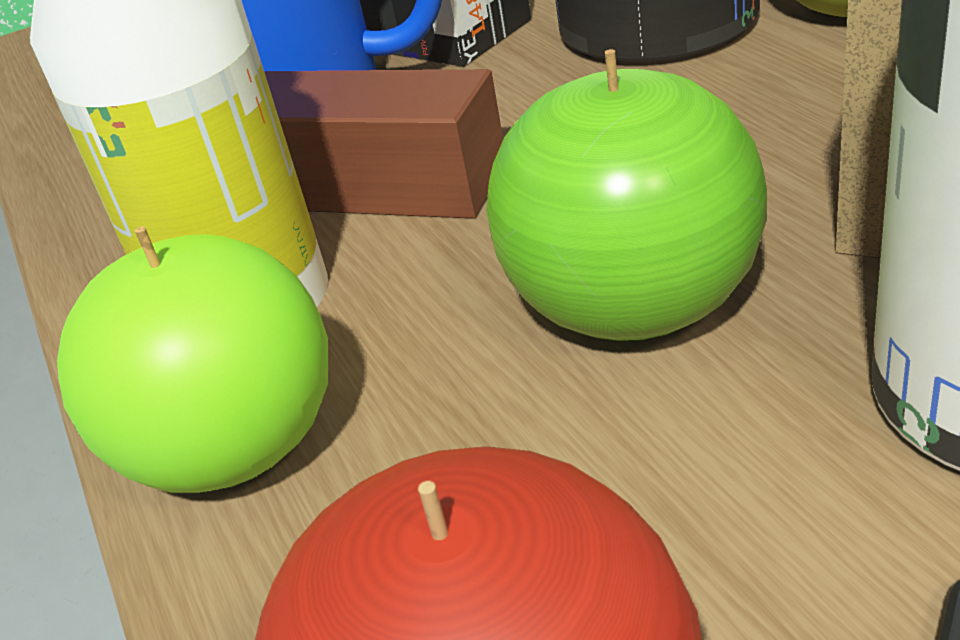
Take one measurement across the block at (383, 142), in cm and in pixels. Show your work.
Physical span: about 5.1 cm
Edge pixels: (383, 70), (384, 214)
Span in pixels = sqrt((384 - 383)^2 + (214 - 70)^2) = 144 px
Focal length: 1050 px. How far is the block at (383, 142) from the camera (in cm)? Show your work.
Depth = focal length * physical span / span in pixels = 1050 * 5.1 / 144 = 37.2 cm
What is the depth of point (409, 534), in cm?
15.9
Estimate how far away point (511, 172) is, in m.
0.267
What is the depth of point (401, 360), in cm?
30.5
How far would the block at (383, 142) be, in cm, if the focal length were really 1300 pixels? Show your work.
Depth = focal length * physical span / span in pixels = 1300 * 5.1 / 144 = 46.0 cm
